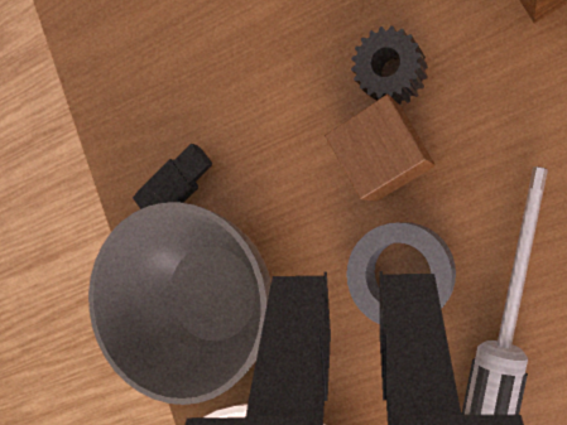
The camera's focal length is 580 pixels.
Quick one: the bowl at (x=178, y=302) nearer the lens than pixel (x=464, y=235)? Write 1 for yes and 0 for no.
0
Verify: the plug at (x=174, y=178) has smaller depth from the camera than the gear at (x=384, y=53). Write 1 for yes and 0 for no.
0
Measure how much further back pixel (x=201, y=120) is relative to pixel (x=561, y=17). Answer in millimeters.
72 millimetres
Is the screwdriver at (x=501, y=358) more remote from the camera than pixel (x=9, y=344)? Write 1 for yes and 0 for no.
0
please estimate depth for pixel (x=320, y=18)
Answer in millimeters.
308 millimetres
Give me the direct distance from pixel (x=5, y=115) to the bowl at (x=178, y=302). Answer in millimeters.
1152 millimetres
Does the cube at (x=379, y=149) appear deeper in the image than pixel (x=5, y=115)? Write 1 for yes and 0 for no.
0
